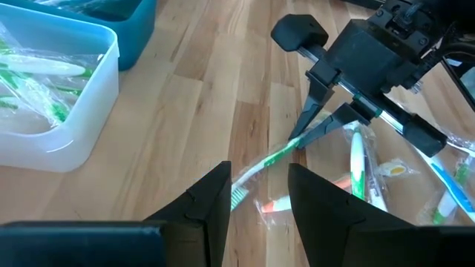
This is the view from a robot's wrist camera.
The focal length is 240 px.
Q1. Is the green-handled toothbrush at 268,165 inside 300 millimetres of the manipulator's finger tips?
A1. Yes

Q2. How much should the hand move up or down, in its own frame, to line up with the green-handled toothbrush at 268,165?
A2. Down by 62 millimetres

